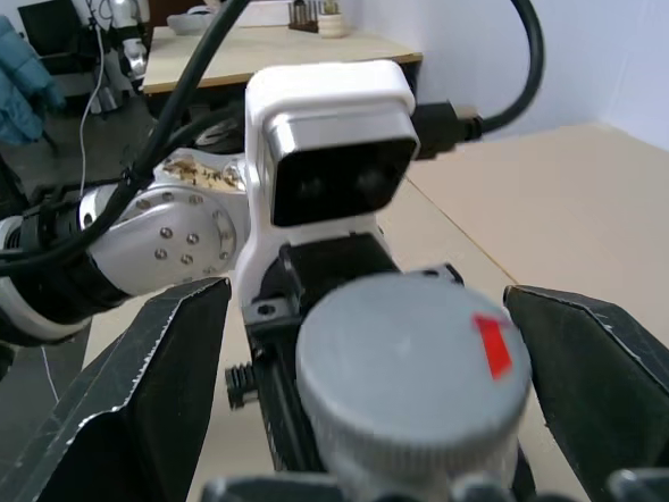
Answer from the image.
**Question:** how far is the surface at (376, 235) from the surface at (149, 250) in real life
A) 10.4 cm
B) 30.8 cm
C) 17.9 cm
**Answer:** A)

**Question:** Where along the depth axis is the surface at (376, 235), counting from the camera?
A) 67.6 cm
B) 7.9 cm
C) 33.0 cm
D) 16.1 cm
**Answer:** D)

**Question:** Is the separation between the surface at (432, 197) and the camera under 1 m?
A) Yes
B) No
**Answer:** A)

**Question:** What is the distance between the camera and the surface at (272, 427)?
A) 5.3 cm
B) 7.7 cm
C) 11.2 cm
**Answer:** C)

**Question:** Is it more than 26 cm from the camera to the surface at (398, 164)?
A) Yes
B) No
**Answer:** B)

